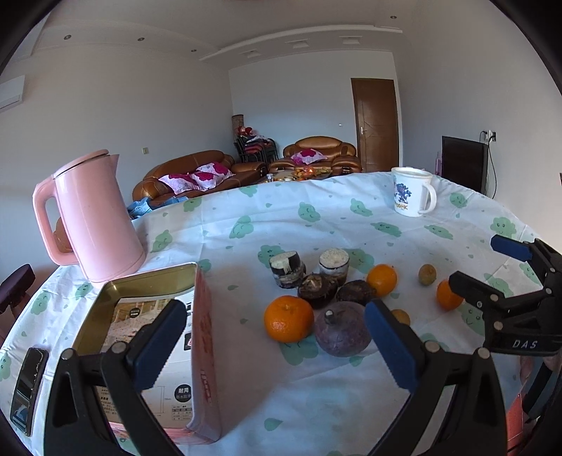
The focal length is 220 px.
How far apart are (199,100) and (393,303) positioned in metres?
4.188

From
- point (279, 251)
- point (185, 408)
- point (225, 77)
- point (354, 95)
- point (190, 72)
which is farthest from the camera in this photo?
point (225, 77)

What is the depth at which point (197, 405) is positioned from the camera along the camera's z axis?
0.100 meters

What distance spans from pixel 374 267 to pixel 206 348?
0.198 meters

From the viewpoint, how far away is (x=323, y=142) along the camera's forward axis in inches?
140.20

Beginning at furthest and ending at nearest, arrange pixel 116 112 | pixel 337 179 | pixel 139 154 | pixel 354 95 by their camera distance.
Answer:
pixel 354 95
pixel 139 154
pixel 116 112
pixel 337 179

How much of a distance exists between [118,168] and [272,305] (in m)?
2.795

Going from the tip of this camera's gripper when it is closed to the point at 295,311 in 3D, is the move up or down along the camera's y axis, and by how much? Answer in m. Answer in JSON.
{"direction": "down", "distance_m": 0.029}

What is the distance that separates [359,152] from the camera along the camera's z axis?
150.84 inches

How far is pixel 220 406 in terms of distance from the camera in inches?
5.25

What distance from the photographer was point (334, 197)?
473mm

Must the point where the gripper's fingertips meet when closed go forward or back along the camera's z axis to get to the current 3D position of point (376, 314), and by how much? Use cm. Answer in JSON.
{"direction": "back", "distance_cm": 3.7}

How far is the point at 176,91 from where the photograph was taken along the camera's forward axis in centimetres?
259.1

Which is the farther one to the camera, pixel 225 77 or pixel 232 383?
pixel 225 77

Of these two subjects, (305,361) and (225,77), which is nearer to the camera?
(305,361)

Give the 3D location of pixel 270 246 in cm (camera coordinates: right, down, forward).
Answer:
(-0.7, 1.1, 35.7)

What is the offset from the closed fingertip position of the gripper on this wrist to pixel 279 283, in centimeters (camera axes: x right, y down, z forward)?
(0.5, 1.9, 13.3)

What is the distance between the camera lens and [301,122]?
3870 mm

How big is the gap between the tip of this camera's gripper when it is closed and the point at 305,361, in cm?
8.6

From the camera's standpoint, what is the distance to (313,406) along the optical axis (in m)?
0.127

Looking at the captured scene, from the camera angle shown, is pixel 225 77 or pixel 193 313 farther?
pixel 225 77

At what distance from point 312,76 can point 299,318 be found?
466.4 cm

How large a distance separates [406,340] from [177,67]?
413.5 centimetres

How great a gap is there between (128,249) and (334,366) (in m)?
0.370

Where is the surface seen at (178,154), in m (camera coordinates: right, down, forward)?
(-1.506, -1.330, 2.931)

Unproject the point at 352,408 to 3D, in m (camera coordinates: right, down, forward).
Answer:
(0.060, 0.129, 0.119)

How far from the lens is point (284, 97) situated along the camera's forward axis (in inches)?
146.03
